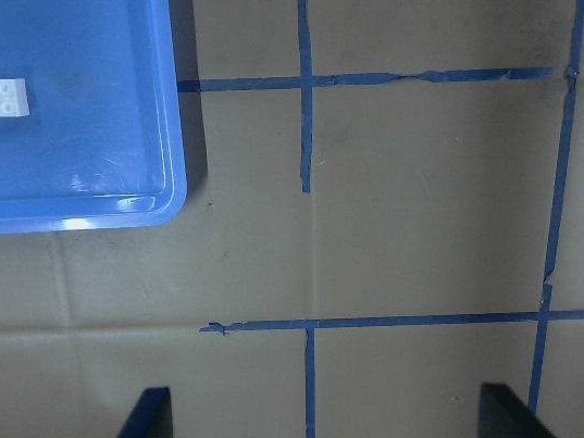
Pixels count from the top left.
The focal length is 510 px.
(1) camera to the tray seen at 99,138 distance pls
Give it in centimetres.
Solution: That's 46.1 centimetres.
(2) Which is at a greater distance from the camera, pixel 287,98 or pixel 325,424?
Solution: Pixel 325,424 is the more distant one.
(3) What's the additional depth of pixel 535,386 compared with pixel 140,40? Give it in centimetres.
Solution: About 10.5 centimetres further away.
(4) What distance is pixel 470,219 from the camera at? Give it in centimetres.
Solution: I'd say 48.9 centimetres.
(5) camera to pixel 297,377 distance pls
Give it in centimetres.
Solution: The camera is 53.5 centimetres from pixel 297,377.
